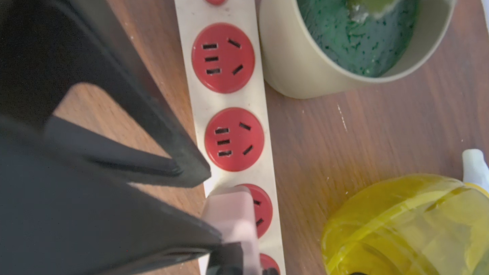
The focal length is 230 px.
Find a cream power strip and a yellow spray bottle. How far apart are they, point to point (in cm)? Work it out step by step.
Cream power strip: pixel (185, 12), depth ~ 12.8 cm
Yellow spray bottle: pixel (412, 266), depth ~ 11.3 cm
Offset in the image plane ~ 17.2 cm
Depth offset = 12.8 - 11.3 = 1.5 cm
Straight-line distance = sqrt(offset in the image plane**2 + depth offset**2) = sqrt(17.2**2 + 1.5**2) = 17.3 cm
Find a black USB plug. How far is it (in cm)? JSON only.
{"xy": [227, 260], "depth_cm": 8.2}
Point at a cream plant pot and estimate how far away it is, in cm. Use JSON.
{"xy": [289, 69], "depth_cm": 13.1}
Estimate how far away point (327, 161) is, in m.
0.19
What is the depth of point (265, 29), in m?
0.13
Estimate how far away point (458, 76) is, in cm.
21.1
